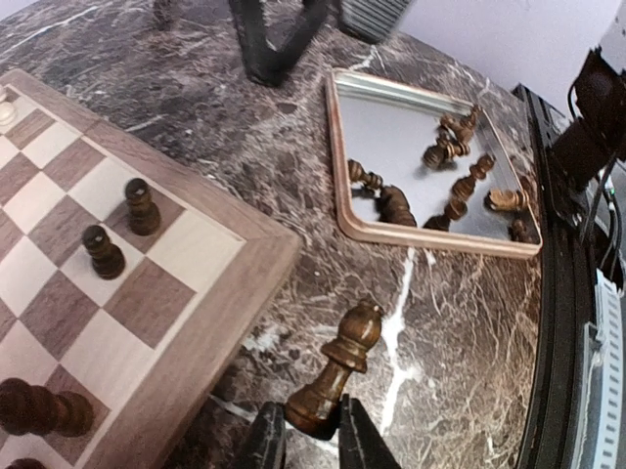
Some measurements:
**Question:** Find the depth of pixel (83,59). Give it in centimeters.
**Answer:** approx. 23.8 centimeters

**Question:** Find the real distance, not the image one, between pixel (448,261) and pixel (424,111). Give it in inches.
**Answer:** approx. 6.4 inches

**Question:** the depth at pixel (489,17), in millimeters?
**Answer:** approx. 383 millimeters

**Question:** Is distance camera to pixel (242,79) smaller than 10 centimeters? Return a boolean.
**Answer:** false

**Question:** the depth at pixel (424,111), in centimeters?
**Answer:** approx. 29.2 centimeters

